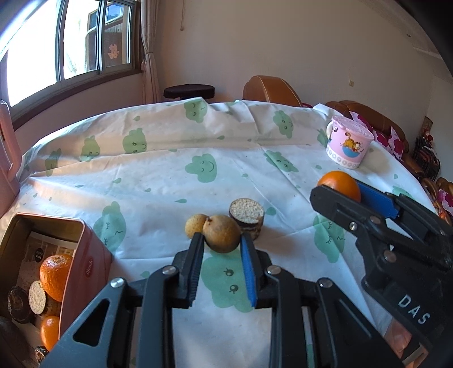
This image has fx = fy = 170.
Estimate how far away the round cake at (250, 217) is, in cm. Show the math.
True size ≈ 3.4 cm
Edges: (230, 203), (262, 225)
Size in the image = √((262 − 230)² + (225 − 203)²) = 39 px
Distance = focal length × true size ÷ size in the image = 170 × 3.4 ÷ 39 = 14.8 cm
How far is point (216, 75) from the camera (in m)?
1.90
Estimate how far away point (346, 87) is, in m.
1.73
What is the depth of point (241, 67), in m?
1.80
